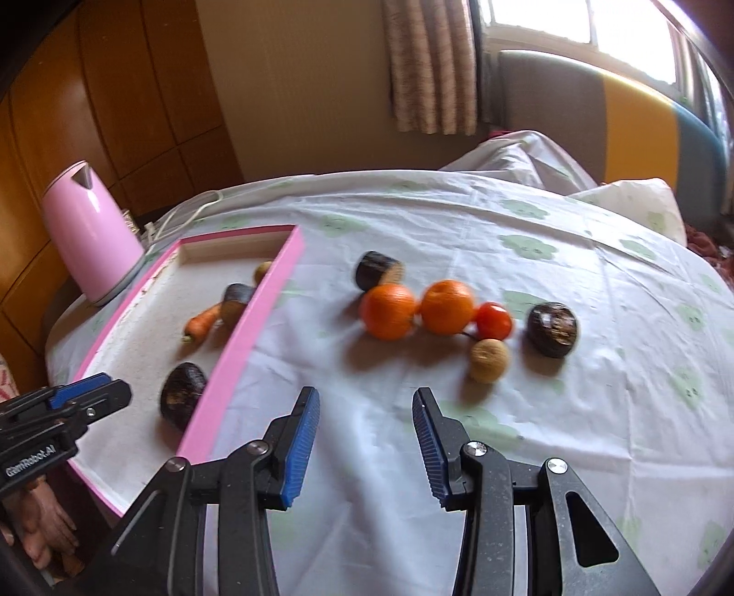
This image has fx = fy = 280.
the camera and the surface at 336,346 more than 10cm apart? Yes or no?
yes

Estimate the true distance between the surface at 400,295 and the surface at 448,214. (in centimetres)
18.7

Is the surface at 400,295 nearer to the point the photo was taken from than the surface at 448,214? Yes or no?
yes

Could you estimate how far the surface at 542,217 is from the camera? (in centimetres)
29.2

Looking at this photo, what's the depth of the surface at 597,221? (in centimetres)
27.9

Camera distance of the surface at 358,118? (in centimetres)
104.7

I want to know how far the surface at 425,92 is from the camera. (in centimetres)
71.6

